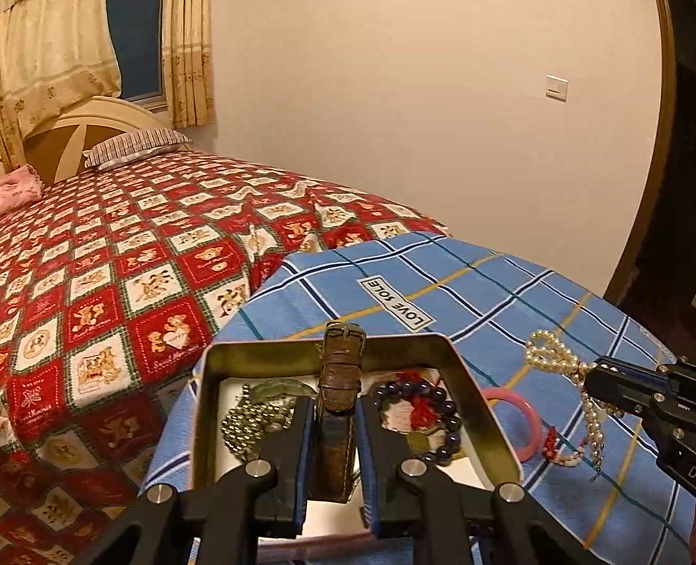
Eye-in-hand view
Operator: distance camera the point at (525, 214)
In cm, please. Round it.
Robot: It's roughly 122 cm from the lens.
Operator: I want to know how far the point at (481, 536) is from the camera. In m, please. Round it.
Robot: 0.06 m from the camera.
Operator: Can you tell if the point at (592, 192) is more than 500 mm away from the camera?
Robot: Yes.
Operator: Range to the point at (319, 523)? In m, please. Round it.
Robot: Depth: 0.16 m.
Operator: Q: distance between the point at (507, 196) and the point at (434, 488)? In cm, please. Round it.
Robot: roughly 143 cm
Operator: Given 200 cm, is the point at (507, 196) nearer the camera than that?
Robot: Yes.
